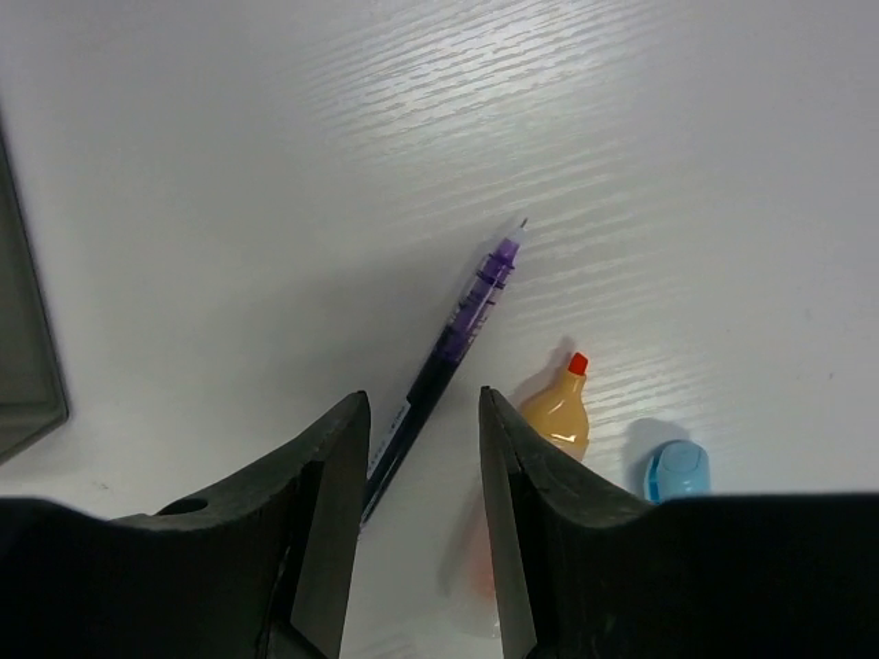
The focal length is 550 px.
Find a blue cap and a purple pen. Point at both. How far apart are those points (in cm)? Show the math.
Blue cap: pixel (679, 472), depth ≈ 16.6 cm
Purple pen: pixel (477, 301), depth ≈ 16.4 cm
Gap across the image ≈ 8.2 cm
Depth gap = 16.6 - 16.4 = 0.2 cm
Total distance = sqrt(gap across the image^2 + depth gap^2) = sqrt(8.2^2 + 0.2^2) = 8.2 cm
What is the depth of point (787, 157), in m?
0.157
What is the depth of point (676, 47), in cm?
14.9
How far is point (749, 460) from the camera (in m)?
0.182
